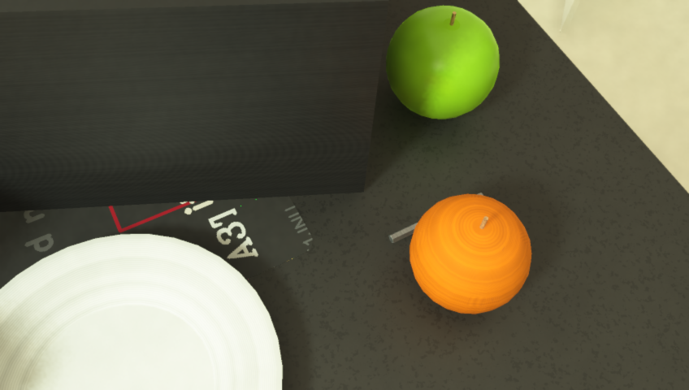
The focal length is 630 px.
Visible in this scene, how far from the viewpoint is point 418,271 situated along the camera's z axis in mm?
369

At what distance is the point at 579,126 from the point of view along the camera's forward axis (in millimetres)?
477

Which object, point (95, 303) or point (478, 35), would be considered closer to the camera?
point (95, 303)

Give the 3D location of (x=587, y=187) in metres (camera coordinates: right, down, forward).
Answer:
(0.172, -0.005, 0.449)

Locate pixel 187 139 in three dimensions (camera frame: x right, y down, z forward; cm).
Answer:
(-9.2, -3.2, 37.0)

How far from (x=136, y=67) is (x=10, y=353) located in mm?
182

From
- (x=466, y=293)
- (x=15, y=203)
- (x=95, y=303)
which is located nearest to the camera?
(x=466, y=293)

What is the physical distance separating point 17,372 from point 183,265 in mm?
108

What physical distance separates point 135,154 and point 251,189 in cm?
8.0

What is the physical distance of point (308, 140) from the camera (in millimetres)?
381

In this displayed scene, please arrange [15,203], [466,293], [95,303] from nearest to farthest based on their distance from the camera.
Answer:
[466,293] → [95,303] → [15,203]

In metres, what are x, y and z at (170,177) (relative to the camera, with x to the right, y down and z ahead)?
(-0.111, -0.011, 0.402)

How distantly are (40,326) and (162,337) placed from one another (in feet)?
0.232

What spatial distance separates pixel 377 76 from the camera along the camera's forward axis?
0.338 metres

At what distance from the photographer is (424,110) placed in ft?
1.453

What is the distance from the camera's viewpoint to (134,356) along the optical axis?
1.211 ft

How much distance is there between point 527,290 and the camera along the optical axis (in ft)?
1.331

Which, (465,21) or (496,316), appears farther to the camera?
(465,21)

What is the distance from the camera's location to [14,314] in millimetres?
368

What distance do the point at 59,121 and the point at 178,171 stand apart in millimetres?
77

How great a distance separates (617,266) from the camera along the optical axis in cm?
41.7

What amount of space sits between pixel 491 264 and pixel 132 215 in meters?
0.235
